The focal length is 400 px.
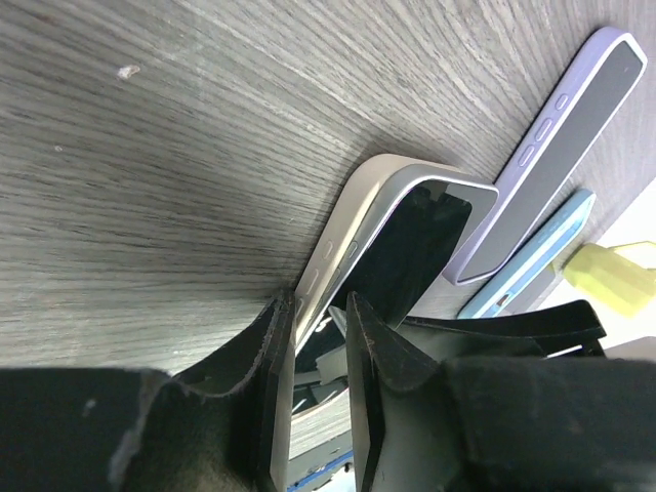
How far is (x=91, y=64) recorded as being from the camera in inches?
2.60

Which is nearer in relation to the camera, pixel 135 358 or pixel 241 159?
pixel 241 159

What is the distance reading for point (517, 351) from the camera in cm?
21.8

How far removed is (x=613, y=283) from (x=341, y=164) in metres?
0.590

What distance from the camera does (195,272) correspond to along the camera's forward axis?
0.113 meters

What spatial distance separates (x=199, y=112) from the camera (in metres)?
0.084

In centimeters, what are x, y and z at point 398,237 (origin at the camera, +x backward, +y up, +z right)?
(-14.3, 0.4, 2.4)

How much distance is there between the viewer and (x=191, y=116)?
8.3 cm

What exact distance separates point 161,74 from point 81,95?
0.014 m

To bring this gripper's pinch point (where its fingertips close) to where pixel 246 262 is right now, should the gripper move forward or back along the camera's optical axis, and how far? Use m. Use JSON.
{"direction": "back", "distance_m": 0.025}

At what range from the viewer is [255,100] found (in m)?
0.091

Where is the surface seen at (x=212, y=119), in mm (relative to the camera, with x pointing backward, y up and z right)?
(-87, 28, -25)

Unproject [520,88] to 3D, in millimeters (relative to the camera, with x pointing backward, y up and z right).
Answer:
(-169, 68, 81)

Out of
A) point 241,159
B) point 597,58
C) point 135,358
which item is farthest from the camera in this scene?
point 597,58

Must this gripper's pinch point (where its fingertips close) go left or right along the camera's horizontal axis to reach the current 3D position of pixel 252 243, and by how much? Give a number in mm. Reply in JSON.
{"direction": "left", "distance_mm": 19}

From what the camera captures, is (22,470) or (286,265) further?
(286,265)

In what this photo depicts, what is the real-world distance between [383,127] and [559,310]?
161 mm

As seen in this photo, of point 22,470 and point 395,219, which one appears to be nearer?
point 22,470

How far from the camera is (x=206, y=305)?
0.125m

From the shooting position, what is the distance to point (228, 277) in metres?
0.123

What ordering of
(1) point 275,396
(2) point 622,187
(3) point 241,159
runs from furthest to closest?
(2) point 622,187
(3) point 241,159
(1) point 275,396

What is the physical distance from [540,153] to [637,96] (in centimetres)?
16.6

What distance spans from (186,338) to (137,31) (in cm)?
9.1

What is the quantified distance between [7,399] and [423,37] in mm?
120

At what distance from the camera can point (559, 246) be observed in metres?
0.411

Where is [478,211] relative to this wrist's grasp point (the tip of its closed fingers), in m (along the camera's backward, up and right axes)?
(-0.019, 0.034, 0.066)

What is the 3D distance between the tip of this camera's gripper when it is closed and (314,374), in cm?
5.3
